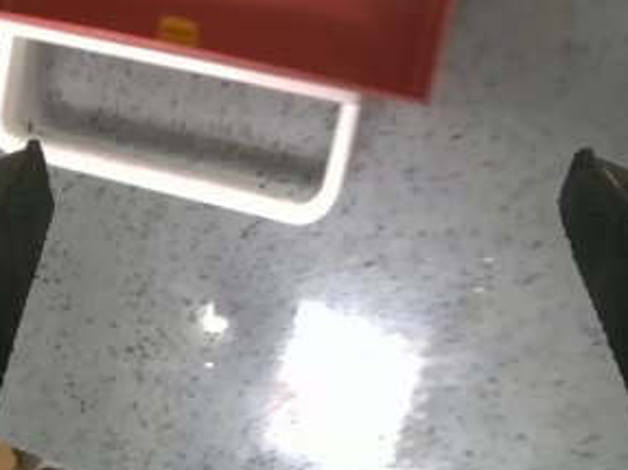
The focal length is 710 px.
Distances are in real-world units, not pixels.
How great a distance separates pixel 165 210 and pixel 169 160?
0.076 ft

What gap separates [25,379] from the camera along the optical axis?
34.1cm

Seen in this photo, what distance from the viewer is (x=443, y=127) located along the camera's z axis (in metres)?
0.30

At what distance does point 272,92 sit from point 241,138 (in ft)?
0.08

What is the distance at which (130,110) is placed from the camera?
0.32m

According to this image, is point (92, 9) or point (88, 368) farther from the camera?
point (88, 368)

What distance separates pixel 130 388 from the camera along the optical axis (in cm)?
33.5

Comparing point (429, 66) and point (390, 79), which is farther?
point (390, 79)

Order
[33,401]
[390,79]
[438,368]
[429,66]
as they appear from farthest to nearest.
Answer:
[33,401]
[438,368]
[390,79]
[429,66]

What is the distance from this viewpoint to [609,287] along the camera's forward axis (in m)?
0.12

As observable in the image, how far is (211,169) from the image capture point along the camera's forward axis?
0.32 m

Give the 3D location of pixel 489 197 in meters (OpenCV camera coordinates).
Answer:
(0.072, -0.016, 0.304)

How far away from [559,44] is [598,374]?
138 millimetres

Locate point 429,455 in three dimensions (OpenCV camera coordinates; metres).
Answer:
(0.050, 0.097, 0.324)

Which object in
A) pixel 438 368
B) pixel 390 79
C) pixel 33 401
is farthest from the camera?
pixel 33 401

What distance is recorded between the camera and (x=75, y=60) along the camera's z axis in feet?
1.03

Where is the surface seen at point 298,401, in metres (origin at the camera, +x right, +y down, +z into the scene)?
(-0.008, 0.075, 0.327)

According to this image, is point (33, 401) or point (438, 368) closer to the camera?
point (438, 368)

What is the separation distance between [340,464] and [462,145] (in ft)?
0.50

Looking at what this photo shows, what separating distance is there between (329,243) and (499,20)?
11.6cm

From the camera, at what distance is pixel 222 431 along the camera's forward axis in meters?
0.33

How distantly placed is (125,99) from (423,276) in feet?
0.51

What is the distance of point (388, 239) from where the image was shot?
31.1 cm
